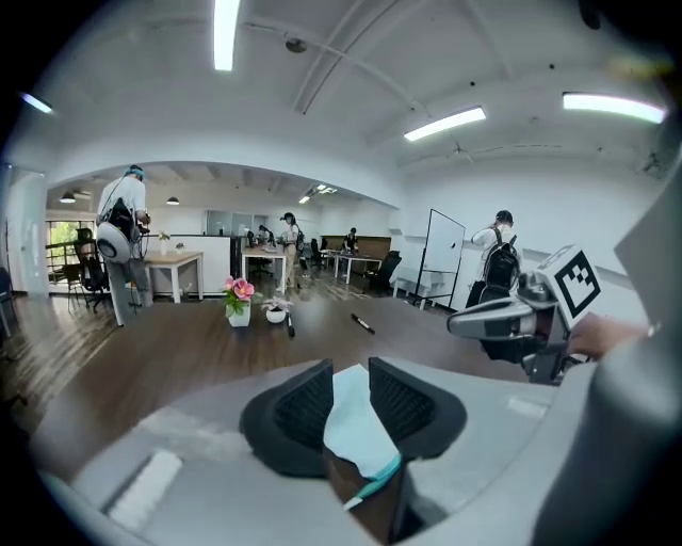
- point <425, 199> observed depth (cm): 300
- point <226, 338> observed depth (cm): 36
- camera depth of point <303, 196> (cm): 480
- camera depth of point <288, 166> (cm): 219
